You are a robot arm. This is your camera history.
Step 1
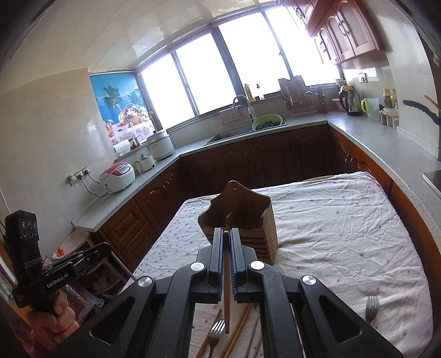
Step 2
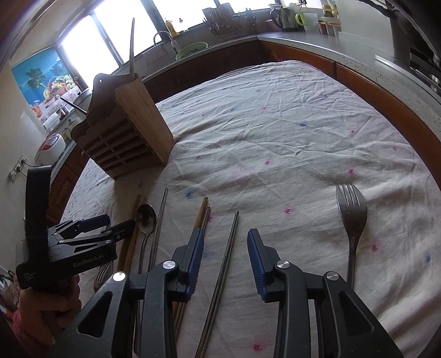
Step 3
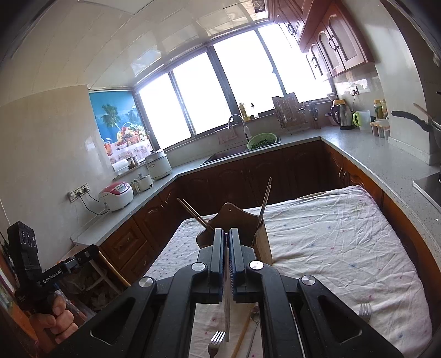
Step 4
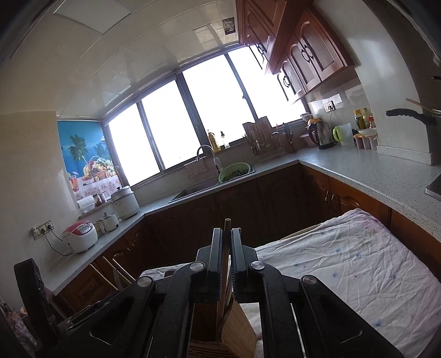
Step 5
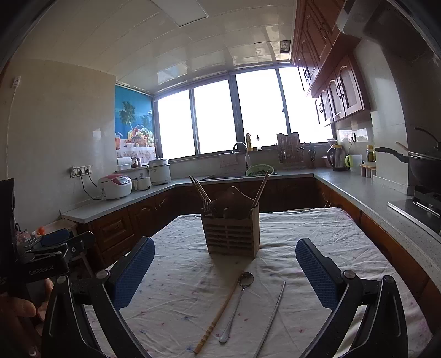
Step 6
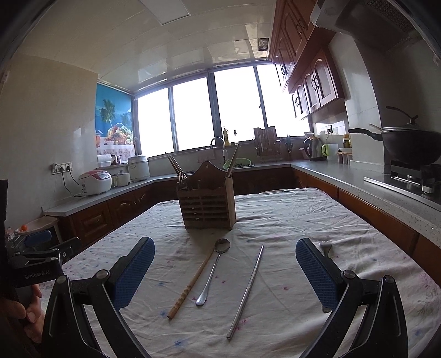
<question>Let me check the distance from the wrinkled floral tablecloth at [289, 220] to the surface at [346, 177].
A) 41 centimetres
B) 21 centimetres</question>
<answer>A</answer>
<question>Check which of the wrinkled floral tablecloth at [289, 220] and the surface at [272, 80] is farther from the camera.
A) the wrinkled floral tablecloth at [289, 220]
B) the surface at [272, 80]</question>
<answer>B</answer>
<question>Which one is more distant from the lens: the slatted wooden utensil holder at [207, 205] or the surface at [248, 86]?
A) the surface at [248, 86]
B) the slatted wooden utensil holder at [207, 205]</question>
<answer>A</answer>
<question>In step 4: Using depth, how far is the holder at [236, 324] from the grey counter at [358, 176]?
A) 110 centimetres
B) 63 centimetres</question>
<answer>B</answer>
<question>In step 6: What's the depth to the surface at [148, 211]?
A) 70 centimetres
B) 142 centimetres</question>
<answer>A</answer>
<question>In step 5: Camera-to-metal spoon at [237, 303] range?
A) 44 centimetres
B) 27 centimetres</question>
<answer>B</answer>
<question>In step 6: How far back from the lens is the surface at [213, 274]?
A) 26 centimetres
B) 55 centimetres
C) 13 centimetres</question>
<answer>A</answer>
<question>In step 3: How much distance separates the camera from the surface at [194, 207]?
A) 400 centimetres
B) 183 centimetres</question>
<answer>B</answer>
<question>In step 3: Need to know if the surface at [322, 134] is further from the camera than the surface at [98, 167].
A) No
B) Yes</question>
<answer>A</answer>
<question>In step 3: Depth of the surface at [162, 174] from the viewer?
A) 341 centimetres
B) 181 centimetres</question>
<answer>B</answer>
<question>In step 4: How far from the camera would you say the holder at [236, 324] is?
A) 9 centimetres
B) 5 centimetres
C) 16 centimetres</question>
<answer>C</answer>
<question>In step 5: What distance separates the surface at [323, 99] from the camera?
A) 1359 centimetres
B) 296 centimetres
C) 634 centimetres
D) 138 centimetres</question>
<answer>D</answer>
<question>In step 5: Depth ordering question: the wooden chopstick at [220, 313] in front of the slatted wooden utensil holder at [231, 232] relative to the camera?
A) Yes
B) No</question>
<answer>A</answer>
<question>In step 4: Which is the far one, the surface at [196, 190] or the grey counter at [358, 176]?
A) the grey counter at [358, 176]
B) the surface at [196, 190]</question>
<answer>B</answer>
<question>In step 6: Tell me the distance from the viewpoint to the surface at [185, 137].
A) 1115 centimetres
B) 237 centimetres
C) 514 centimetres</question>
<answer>B</answer>
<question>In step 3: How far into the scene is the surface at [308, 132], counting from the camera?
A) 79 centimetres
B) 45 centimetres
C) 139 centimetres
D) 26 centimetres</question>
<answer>C</answer>
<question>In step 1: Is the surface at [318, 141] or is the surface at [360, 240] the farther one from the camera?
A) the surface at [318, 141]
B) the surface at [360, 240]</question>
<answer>A</answer>
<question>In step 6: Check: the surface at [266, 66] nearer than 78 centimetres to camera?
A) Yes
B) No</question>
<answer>B</answer>
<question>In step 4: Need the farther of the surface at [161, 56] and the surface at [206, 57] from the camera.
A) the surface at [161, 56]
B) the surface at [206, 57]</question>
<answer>B</answer>
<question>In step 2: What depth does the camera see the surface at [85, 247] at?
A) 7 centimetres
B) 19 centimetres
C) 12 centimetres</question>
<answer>C</answer>
